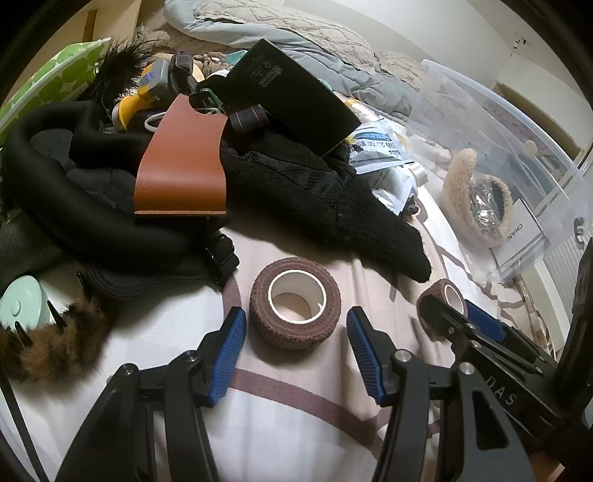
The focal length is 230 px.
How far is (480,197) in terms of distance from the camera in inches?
10.00

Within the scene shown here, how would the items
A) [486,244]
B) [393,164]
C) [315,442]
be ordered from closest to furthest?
[315,442], [393,164], [486,244]

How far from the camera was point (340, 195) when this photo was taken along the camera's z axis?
144 mm

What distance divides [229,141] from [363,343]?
142mm

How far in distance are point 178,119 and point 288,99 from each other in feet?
0.24

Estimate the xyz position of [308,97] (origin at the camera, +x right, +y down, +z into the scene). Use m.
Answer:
(0.009, -0.107, 0.128)

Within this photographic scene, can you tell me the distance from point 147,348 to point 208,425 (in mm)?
48

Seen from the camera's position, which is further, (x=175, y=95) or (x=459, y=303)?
(x=459, y=303)

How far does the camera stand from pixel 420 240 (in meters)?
0.18

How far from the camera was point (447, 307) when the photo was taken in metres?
0.12

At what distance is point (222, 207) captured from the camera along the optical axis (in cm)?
10.3

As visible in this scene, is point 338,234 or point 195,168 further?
point 338,234

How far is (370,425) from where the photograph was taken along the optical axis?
9.6cm

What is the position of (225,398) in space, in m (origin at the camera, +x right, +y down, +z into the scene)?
(-0.033, 0.069, 0.090)

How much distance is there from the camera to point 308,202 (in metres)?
0.14

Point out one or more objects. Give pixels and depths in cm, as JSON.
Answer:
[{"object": "bed sheet", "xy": [289, 426], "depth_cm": 8.9}]

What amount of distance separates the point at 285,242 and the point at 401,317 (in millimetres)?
100

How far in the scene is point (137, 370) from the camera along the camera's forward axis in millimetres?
63
